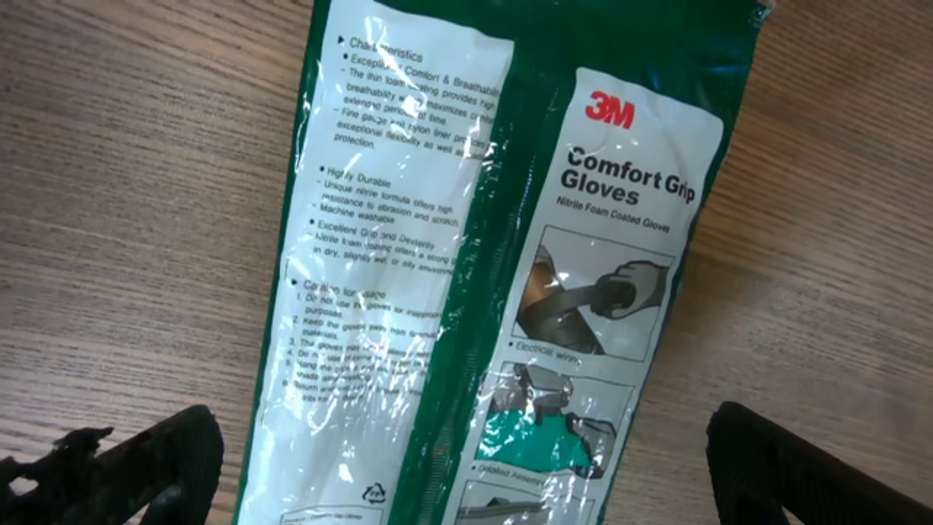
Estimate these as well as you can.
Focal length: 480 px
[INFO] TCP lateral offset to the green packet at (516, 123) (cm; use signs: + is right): 1.5
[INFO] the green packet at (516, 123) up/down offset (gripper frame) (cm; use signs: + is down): -4.8
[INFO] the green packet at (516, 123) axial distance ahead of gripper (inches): 2.8
